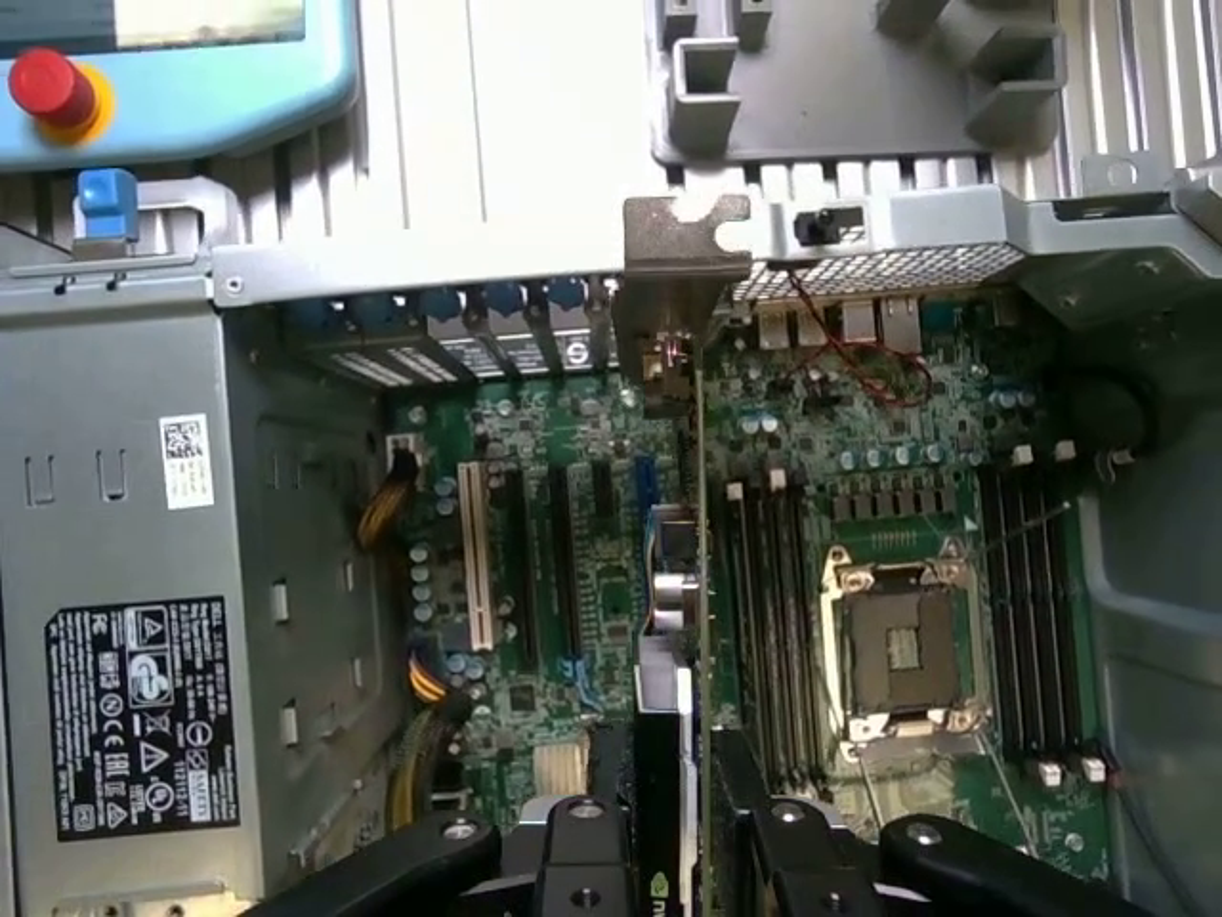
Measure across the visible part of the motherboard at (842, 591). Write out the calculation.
Physical size ≈ 32.8 cm
Edge pixels: (399, 601), (1084, 586)
Size in the image = √((1084 − 399)² + (601 − 586)²) = 685 px
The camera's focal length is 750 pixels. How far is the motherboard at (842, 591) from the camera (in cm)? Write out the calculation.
Depth = focal length × physical size / size in the image = 750 × 32.8 / 685 = 35.9 cm
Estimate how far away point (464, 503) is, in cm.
34.4
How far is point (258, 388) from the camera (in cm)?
23.0
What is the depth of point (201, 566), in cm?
20.8
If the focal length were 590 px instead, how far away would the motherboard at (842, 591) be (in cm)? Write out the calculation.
Depth = focal length × physical size / size in the image = 590 × 32.8 / 685 = 28.3 cm
